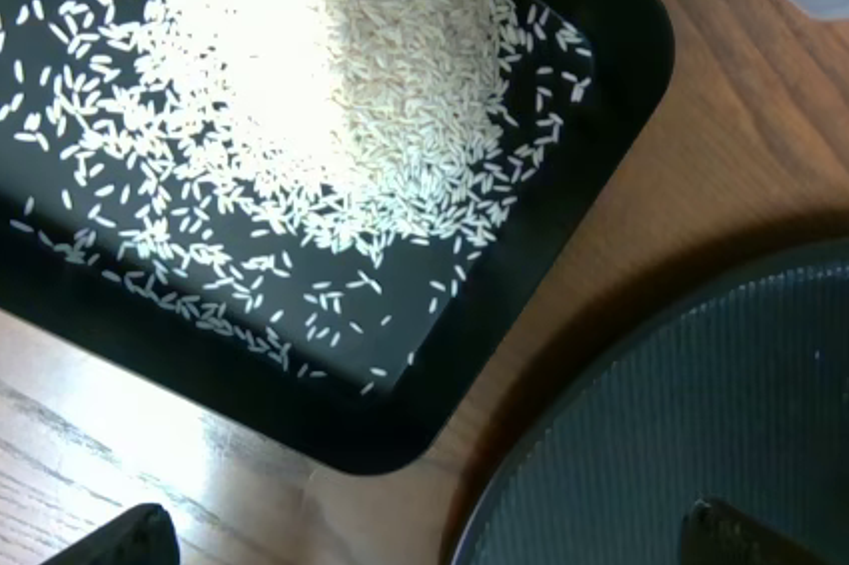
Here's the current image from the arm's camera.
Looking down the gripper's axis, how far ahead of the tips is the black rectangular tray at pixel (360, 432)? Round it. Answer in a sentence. Along where the gripper points, the separation between its tips and the black rectangular tray at pixel (360, 432) is 5 in.
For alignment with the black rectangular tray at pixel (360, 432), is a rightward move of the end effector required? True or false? false
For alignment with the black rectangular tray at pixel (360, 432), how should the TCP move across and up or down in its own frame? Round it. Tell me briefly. It's 1 in left and 3 in down.
